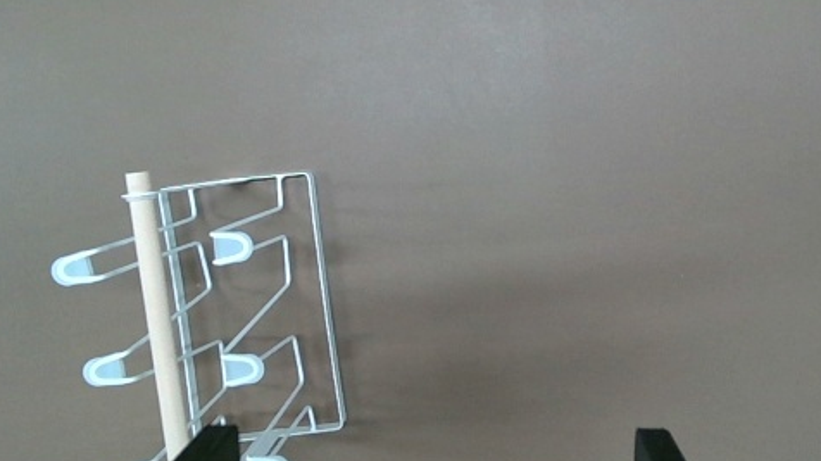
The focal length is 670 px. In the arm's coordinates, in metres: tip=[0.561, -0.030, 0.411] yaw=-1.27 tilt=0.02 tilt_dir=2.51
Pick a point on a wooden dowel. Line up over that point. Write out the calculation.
Wooden dowel: pixel (142, 208)
Where the gripper would land: (477, 211)
Offset right in the image ≈ -0.199 m
Offset up in the image ≈ 0.030 m
Image right, in the arm's axes = (cos(yaw), sin(yaw)) = (cos(-1.27), sin(-1.27)) = (0.296, -0.955)
Image up, in the arm's axes = (-sin(yaw), cos(yaw)) = (0.955, 0.296)
Move = offset right × image right + offset up × image up = -0.199 × (0.296, -0.955) + 0.030 × (0.955, 0.296) = (-0.030, 0.199) m
Goal = tip + move = (0.561, -0.030) + (-0.030, 0.199) = (0.531, 0.169) m
Distance to move = √((-0.030)² + 0.199²) = 0.201 m
Lined up already (within 0.02 m)? 0.201 ≥ 0.02, so no
